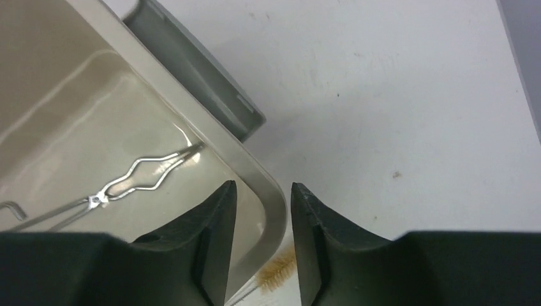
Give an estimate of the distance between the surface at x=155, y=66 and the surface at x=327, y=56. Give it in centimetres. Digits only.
20.6

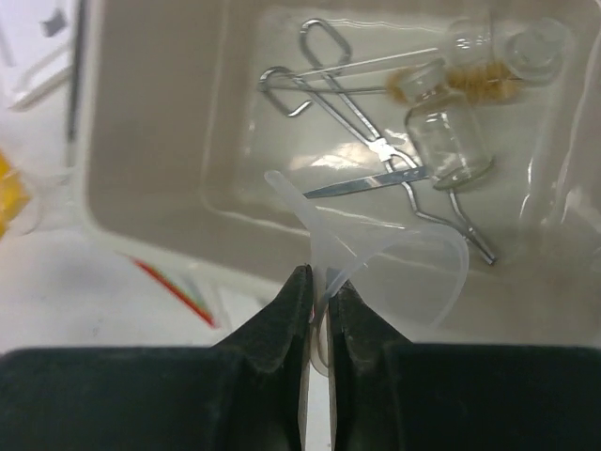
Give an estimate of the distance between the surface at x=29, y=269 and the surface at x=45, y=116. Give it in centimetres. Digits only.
17.7

